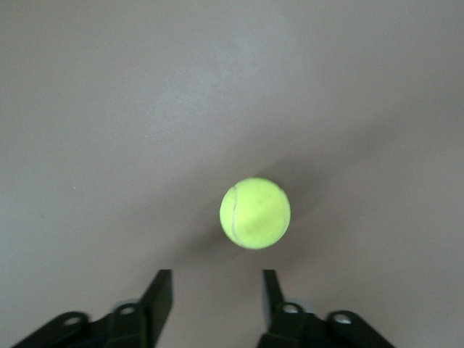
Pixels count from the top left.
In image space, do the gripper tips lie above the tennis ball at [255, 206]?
No.

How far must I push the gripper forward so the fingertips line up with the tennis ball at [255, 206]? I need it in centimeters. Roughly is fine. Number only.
8

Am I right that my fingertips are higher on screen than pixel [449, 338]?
Yes.

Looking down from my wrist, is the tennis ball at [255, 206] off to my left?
No.

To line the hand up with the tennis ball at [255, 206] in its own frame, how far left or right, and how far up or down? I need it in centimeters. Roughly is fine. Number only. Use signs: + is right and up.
3, 3

